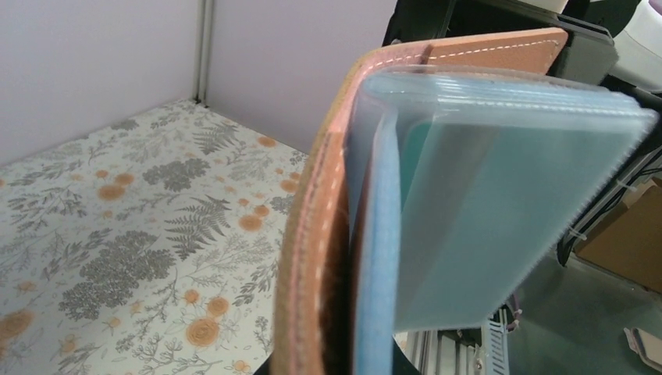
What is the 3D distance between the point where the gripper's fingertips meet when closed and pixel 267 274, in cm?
46.2

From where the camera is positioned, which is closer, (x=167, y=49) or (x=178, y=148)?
(x=178, y=148)

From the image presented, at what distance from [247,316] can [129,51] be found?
580mm

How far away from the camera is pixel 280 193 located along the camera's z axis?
2.297 ft

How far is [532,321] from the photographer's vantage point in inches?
24.29

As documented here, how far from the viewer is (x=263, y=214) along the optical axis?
636 mm

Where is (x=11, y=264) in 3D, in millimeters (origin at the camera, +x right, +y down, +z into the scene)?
(-412, 100, 430)

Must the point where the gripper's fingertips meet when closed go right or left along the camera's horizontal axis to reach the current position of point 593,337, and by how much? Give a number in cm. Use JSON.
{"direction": "right", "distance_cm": 49.2}

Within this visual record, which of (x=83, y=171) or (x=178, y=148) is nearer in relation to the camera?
(x=83, y=171)

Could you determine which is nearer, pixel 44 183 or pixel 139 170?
pixel 44 183

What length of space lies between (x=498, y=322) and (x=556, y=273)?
27.5 centimetres

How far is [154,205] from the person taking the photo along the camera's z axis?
576mm

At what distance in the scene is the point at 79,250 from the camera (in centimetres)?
47.2

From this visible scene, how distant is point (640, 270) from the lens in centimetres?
78.9

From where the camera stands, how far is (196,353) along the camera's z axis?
41.1 centimetres

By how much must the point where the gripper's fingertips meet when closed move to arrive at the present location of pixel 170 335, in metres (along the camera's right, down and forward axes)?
(-0.204, 0.151, 0.323)

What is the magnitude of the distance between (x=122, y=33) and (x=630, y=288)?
1.24 m

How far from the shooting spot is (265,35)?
2.662ft

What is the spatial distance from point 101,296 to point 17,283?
0.10 metres

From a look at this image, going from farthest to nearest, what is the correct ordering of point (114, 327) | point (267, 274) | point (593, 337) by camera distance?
point (593, 337)
point (267, 274)
point (114, 327)

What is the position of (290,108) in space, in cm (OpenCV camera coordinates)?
(-10.8, -20.2, 88.2)

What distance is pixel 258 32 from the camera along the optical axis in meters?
0.81

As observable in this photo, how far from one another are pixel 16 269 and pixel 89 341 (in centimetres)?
14.6

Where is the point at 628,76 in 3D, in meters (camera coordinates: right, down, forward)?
(0.304, -0.113, 0.343)

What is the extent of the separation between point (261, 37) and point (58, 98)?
0.44 metres

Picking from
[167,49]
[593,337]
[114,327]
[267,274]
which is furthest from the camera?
[167,49]

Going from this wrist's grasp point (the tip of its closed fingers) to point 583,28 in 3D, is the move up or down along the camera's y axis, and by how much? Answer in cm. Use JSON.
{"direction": "up", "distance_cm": 10.6}
